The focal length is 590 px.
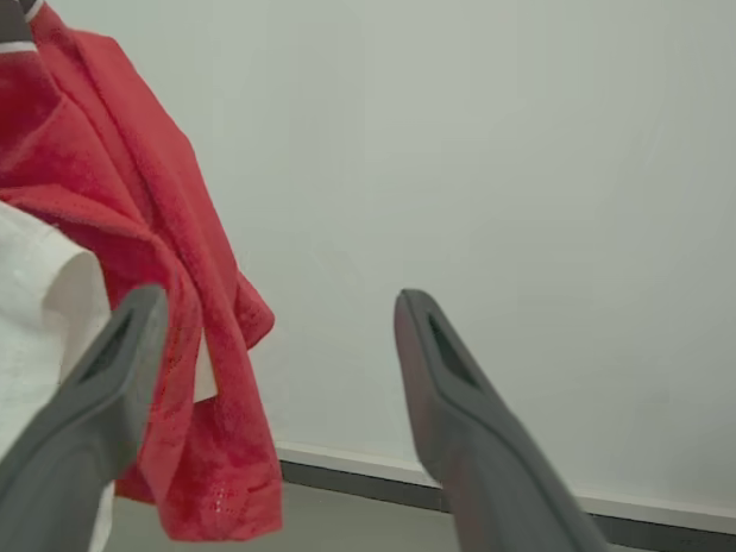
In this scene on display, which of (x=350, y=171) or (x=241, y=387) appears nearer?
(x=241, y=387)

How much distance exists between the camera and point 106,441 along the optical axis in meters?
0.08

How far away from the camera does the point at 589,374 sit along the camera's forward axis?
0.68 m

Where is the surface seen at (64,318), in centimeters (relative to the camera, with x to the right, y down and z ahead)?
(-9.1, 1.3, 16.3)

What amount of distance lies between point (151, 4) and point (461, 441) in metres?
0.72

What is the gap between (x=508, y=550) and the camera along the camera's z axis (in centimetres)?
6.6

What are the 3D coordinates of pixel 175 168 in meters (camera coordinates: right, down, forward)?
(-0.068, -0.038, 0.198)

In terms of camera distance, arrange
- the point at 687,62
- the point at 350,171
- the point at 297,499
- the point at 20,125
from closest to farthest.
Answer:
the point at 20,125 → the point at 687,62 → the point at 350,171 → the point at 297,499

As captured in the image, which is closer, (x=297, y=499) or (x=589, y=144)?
(x=589, y=144)

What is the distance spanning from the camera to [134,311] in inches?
3.68

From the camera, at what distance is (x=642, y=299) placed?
632mm

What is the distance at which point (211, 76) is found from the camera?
0.67m

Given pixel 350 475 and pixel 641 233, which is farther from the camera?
pixel 350 475

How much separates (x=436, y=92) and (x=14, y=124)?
494 millimetres

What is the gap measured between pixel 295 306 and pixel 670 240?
0.42 m

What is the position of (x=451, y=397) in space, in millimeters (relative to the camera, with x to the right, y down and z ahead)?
(11, 17, 83)

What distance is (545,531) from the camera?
6.7 centimetres

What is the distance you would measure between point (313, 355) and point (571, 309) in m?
0.33

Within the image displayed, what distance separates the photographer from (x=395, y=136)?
0.64 metres

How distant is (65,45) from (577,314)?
1.920 ft

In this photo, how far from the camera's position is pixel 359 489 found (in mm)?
838

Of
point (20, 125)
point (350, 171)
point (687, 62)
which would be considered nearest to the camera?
point (20, 125)

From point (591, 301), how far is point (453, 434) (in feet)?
2.00
